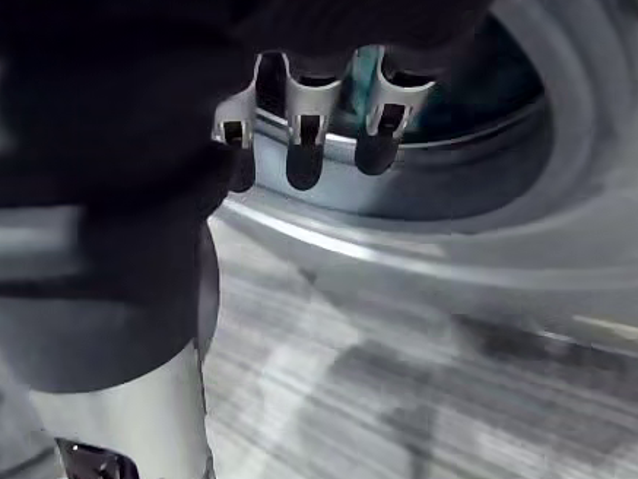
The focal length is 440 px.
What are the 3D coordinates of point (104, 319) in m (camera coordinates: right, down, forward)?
(-0.031, 0.011, 0.059)

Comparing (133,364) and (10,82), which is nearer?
(10,82)

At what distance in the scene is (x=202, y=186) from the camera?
0.208ft

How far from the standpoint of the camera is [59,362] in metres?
0.06

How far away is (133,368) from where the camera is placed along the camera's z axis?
65mm

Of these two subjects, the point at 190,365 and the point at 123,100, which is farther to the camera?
the point at 190,365

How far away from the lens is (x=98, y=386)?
6.4 cm

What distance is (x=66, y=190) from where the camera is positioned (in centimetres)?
4.8

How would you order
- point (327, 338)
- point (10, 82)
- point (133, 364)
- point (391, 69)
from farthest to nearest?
point (327, 338) > point (391, 69) > point (133, 364) > point (10, 82)

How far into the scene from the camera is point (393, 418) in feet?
2.01

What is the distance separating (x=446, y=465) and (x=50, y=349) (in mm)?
610

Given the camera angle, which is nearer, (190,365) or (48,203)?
(48,203)

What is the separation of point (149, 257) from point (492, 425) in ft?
1.96

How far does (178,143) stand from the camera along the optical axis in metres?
0.06

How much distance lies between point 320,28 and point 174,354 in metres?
0.06

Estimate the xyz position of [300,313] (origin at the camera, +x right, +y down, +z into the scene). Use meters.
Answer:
(-0.033, 0.125, 0.742)

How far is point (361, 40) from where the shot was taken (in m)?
0.07

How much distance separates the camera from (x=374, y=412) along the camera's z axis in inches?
24.64

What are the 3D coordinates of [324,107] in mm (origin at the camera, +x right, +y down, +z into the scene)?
(1, -47, 166)

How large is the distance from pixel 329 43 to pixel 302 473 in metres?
0.66

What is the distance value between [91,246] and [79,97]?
0.057ft

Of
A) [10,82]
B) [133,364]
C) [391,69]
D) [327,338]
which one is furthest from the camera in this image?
[327,338]

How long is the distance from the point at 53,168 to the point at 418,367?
60.5cm
